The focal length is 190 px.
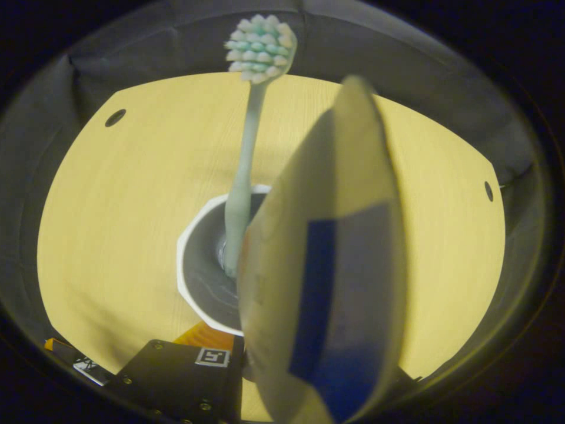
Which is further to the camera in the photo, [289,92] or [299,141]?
[289,92]

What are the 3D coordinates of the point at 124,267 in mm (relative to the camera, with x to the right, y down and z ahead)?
(-190, 77, 161)

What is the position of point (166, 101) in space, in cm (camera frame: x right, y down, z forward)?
(-19.5, -22.7, 23.2)

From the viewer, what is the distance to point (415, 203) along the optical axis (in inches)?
8.34

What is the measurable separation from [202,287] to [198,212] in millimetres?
123

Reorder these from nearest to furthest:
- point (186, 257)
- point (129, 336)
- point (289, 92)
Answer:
point (186, 257)
point (129, 336)
point (289, 92)

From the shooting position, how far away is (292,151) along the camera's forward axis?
217 millimetres

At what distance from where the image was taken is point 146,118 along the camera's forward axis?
0.721 ft

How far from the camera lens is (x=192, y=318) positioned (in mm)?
157

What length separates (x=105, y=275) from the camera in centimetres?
15.3

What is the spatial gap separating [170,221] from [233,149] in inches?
4.75

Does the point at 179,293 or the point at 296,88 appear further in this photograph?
the point at 296,88

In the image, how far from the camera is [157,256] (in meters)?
0.171

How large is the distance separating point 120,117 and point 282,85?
0.318 meters

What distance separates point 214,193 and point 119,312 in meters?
0.227

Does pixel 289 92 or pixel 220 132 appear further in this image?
pixel 289 92

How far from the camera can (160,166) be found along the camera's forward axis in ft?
0.649

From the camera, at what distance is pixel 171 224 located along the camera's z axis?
0.596ft

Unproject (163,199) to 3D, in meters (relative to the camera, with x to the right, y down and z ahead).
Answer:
(-0.137, -0.018, 0.188)

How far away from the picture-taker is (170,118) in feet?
0.725

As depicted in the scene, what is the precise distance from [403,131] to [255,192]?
0.311 meters

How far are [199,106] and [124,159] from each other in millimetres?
148

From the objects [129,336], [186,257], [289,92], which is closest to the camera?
[186,257]
